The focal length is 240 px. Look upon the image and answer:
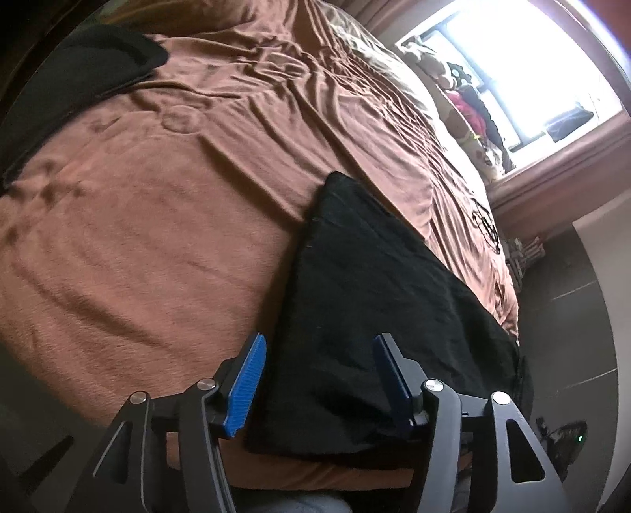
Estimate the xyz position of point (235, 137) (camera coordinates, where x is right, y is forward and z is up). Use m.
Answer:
(-0.090, 0.231, 0.152)

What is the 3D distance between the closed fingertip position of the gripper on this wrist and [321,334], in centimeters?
5.5

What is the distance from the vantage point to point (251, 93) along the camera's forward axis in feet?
0.91

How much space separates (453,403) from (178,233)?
19.7 centimetres

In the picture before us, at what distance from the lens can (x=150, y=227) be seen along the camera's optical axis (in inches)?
5.98

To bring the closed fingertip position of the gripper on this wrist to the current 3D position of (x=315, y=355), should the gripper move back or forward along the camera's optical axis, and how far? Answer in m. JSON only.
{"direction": "forward", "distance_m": 0.042}

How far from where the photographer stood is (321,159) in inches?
12.21

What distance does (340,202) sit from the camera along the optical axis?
25.5 cm

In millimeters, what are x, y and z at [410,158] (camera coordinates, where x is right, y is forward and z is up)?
(225, 503, 273)

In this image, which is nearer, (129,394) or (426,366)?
(129,394)

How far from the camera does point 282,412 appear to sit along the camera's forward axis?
0.447ft

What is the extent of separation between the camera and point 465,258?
1.744 ft

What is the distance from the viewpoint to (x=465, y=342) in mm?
327

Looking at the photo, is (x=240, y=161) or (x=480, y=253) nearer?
(x=240, y=161)

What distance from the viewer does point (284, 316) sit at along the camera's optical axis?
0.17 meters

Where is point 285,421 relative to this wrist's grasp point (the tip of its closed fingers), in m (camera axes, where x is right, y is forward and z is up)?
(-0.019, 0.003, -0.059)

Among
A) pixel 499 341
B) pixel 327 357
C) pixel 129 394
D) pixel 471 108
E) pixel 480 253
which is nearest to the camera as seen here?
pixel 129 394

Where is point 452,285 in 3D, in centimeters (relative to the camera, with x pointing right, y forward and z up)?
(22.6, 35.8, -2.0)

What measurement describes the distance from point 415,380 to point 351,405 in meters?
0.11

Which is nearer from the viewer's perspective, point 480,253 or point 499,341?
point 499,341

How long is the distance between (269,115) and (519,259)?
6.464 ft

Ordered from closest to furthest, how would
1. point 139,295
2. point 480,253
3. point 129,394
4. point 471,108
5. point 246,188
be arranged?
point 129,394, point 139,295, point 246,188, point 480,253, point 471,108

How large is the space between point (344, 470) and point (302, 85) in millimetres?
563

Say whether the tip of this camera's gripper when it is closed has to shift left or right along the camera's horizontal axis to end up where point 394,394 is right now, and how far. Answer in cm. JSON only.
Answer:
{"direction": "right", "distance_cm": 2.9}

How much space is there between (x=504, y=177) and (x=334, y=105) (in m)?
1.62

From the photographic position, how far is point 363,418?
6.64 inches

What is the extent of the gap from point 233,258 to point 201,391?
0.13m
